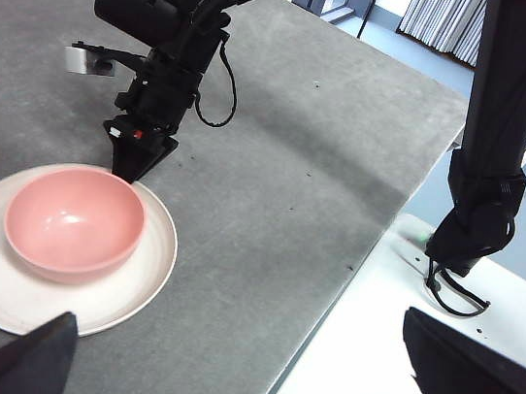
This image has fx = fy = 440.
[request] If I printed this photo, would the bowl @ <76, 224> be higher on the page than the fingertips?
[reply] yes
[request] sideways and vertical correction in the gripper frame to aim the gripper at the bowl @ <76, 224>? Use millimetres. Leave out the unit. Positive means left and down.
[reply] (+176, +101)
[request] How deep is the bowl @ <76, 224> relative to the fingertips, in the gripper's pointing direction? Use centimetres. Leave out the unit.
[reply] 32.9
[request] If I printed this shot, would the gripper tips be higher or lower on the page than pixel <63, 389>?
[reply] higher
